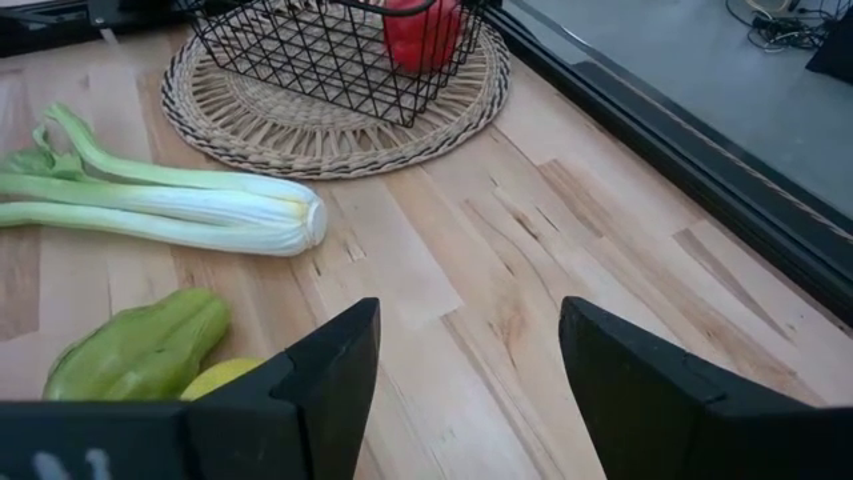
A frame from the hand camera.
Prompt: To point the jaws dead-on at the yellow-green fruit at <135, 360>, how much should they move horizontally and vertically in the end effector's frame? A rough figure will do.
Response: 16 centimeters left and 8 centimeters down

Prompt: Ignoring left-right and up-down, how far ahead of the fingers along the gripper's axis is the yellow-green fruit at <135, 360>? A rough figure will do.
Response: 9 centimeters

